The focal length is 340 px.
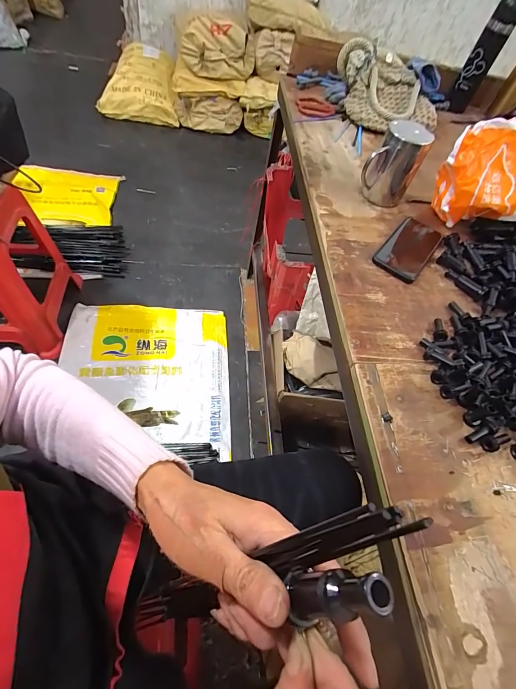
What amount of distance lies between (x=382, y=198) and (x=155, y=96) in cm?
181.5

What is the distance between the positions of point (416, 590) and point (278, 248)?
739mm

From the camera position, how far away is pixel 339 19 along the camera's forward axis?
1.877 meters

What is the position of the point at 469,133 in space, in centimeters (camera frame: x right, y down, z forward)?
(32.0, -31.9, 50.8)

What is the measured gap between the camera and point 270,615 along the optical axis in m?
0.156

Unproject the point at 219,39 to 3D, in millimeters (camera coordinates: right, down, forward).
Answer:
(-185, -1485, 1632)

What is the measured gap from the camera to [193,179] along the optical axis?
182.6 cm

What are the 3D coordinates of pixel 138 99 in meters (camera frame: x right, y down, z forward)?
(-0.655, -1.334, 1.828)

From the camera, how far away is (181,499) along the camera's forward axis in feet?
0.721

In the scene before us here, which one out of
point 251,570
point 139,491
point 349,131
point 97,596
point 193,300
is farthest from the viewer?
point 193,300

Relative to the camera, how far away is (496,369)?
1.471 ft

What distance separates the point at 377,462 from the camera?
37.0 centimetres

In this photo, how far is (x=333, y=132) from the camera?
0.765m

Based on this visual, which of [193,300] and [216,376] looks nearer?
[216,376]

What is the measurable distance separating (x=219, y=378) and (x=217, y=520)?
0.990 m

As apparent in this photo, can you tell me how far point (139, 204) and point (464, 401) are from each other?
5.327 ft

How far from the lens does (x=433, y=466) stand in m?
0.370

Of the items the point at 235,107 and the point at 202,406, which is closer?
the point at 202,406

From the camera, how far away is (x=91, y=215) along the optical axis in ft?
4.924

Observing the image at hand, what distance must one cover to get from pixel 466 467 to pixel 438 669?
184 mm

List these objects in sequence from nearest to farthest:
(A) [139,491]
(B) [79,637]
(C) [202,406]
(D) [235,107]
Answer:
(A) [139,491], (B) [79,637], (C) [202,406], (D) [235,107]

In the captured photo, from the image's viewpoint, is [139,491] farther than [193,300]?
No

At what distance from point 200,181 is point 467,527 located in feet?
6.207
